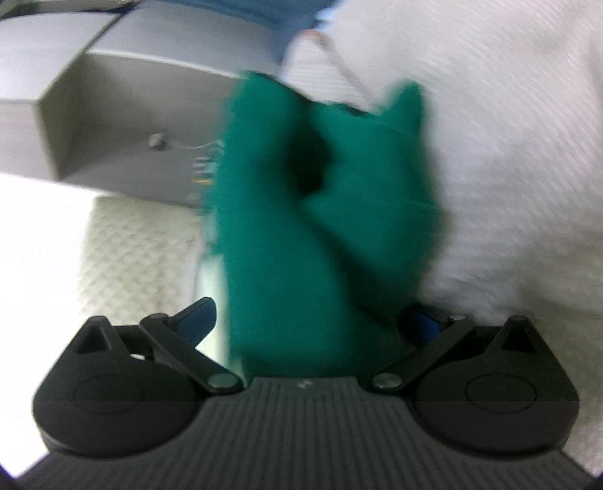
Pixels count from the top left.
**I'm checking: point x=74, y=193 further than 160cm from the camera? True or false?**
false

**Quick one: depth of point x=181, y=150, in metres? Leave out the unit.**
1.309

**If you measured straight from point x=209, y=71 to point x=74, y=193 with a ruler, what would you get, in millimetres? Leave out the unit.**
849

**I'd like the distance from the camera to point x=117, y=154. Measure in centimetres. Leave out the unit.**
112.0

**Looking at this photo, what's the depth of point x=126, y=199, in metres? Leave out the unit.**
1.028

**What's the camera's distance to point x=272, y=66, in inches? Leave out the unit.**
48.4

